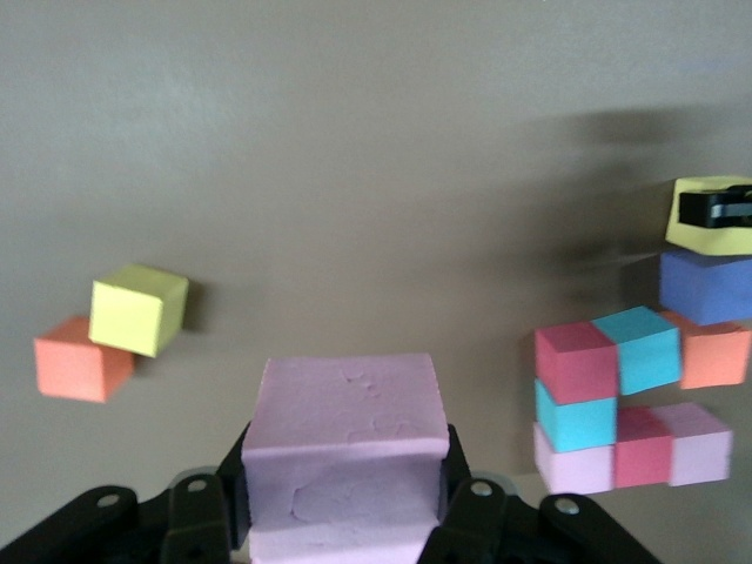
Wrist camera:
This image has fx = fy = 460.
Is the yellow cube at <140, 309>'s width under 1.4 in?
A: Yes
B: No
B

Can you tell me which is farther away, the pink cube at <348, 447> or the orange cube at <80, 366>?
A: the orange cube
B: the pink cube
A

